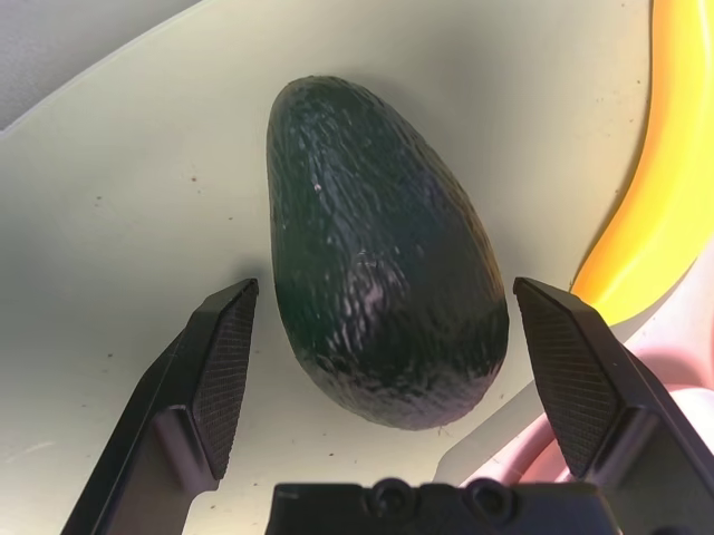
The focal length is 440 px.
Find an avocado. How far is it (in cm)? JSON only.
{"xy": [379, 251], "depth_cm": 9.6}
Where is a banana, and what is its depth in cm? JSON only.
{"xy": [657, 167], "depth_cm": 18.0}
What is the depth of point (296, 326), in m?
0.106
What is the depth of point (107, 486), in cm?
6.2
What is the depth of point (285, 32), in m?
0.125
